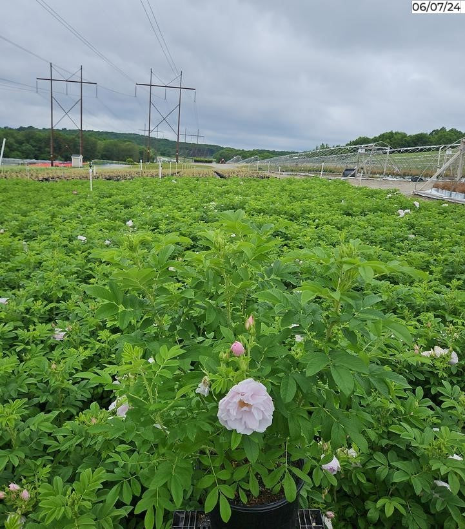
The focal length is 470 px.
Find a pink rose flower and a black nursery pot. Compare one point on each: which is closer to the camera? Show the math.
Pink rose flower: at (246, 408), depth ~ 86.8 cm
Black nursery pot: at (260, 515), depth ~ 107.7 cm
Comparison: 86.8 < 107.7
Answer: pink rose flower
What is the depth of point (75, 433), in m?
1.329
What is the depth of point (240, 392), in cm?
86.0
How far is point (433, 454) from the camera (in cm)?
121.9
